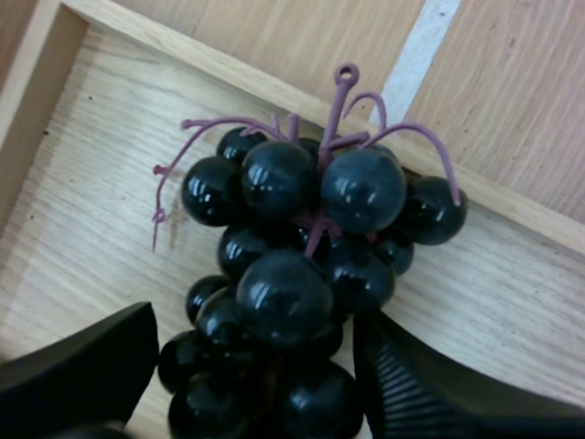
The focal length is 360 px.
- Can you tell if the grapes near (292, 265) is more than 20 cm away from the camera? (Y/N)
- N
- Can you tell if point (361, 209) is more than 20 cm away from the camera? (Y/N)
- N
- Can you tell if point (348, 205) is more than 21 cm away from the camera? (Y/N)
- N
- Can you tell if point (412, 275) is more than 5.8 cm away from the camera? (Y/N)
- Y
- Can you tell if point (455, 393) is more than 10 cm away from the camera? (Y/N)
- N
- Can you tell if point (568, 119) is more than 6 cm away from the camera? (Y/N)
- Y
